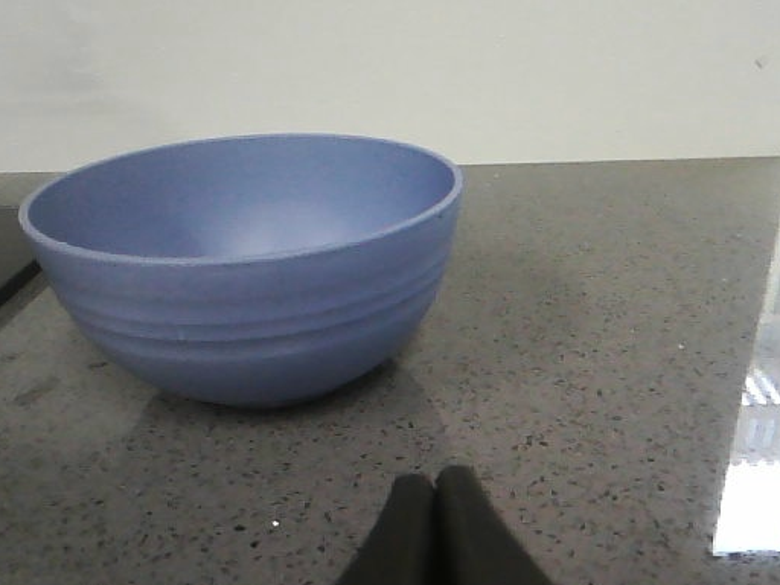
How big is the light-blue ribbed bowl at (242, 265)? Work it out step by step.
Actual size: about 12.3 cm
Edge pixels: (43, 271), (444, 271)
Size in pixels = 444 - 43 = 401 px
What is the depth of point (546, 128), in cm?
57.3
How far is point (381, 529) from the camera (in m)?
0.094
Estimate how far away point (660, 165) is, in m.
0.550
